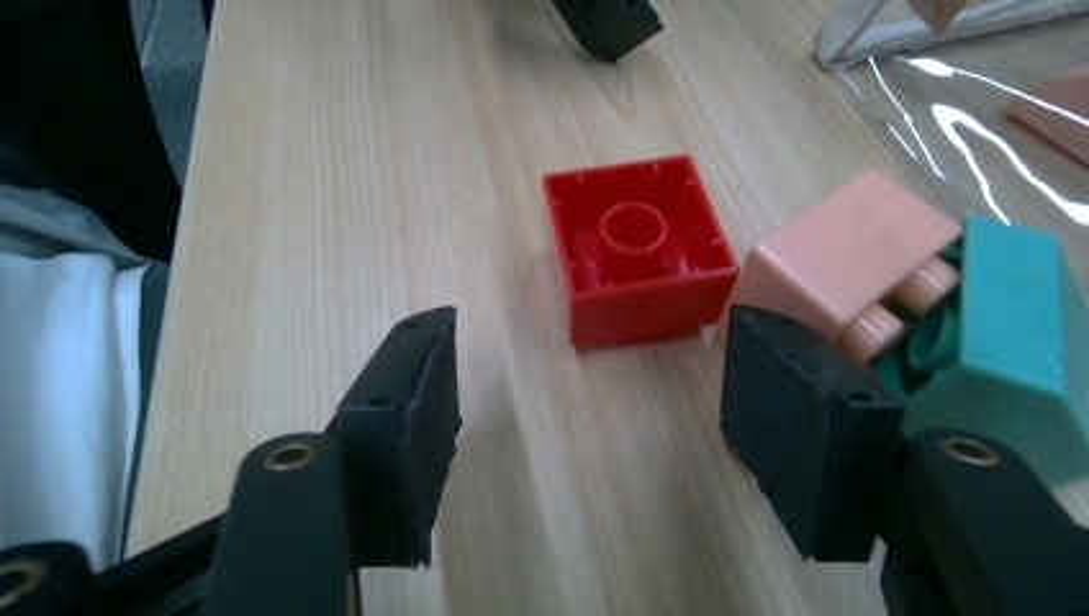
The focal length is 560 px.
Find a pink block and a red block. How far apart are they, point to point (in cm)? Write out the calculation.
Pink block: pixel (853, 252), depth ≈ 9.2 cm
Red block: pixel (635, 252), depth ≈ 10.6 cm
Difference in the image plane ≈ 3.4 cm
Depth difference = 10.6 − 9.2 = 1.4 cm
Distance = √(difference in the image plane² + depth difference²) = √(3.4² + 1.4²) = 3.7 cm
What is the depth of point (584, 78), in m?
0.17
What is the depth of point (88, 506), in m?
0.15
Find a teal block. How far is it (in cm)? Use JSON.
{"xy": [1015, 334], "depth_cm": 8.2}
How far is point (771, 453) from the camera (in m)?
0.08
